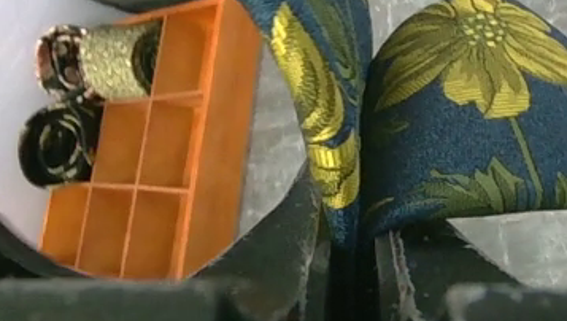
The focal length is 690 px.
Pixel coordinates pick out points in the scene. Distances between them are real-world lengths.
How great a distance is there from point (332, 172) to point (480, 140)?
0.03 m

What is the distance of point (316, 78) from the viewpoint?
0.09 metres

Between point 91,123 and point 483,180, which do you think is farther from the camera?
point 91,123

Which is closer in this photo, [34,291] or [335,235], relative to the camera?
[34,291]

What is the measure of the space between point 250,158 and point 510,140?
0.51 m

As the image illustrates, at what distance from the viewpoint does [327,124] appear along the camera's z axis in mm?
94

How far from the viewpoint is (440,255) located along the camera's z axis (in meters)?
0.09

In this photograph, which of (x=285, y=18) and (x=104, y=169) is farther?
(x=104, y=169)

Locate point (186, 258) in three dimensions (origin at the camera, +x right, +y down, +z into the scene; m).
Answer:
(-0.075, 0.077, 0.582)

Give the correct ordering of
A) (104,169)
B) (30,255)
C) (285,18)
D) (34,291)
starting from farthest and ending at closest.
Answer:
(104,169) → (30,255) → (285,18) → (34,291)

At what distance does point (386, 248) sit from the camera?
0.302 feet

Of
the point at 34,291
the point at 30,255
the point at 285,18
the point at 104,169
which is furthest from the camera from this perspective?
the point at 104,169

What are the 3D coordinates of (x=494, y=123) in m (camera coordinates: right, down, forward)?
(0.036, -0.006, 0.112)

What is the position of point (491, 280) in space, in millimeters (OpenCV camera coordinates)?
(24, 14, 79)

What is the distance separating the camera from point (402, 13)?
51.0cm

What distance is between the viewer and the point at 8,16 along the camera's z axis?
741 mm

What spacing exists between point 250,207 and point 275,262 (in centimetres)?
51.9

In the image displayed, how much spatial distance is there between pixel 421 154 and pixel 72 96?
0.66 m

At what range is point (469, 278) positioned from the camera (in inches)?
3.14

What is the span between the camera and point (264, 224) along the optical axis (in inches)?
4.05

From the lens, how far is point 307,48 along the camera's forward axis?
0.09 m

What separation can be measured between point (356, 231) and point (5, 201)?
28.33 inches
